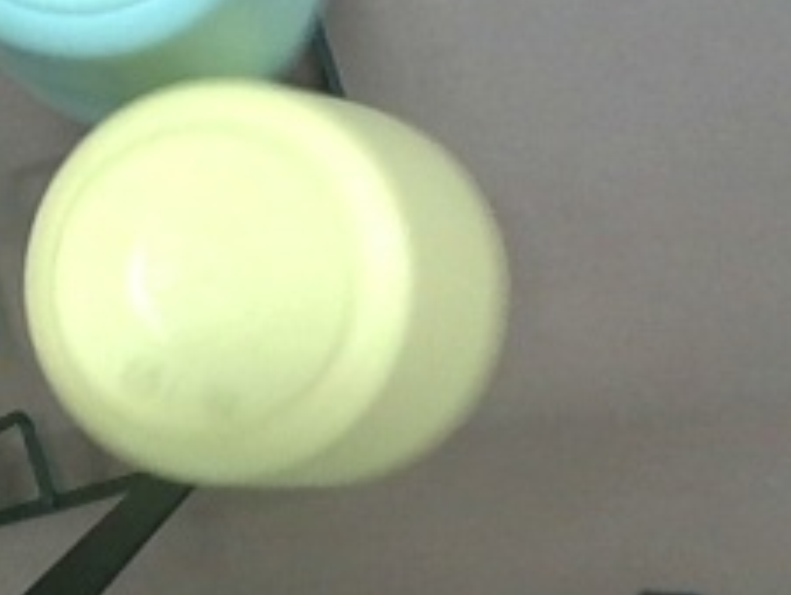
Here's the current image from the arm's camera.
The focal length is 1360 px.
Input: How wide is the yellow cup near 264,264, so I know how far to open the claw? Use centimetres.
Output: 7.2
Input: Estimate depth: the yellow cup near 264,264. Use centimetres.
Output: 17.5
